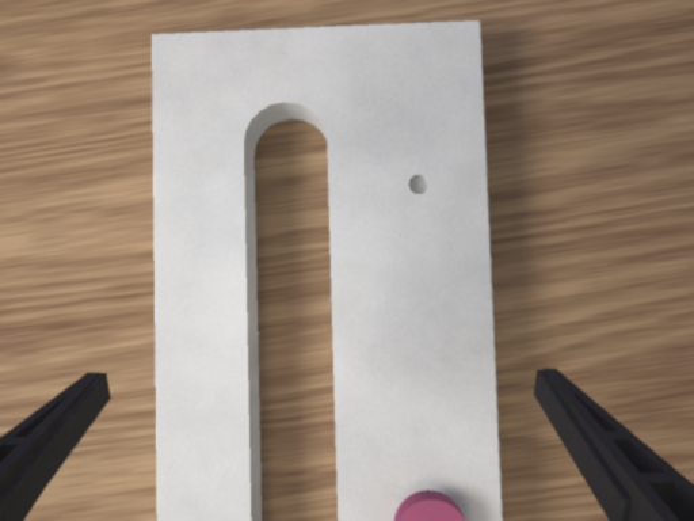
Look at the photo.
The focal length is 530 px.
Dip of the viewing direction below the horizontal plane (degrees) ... 87
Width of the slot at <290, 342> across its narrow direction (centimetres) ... 2.8
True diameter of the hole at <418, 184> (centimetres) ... 0.7
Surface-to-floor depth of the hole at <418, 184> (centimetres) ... 0.4
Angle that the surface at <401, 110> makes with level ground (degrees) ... 0
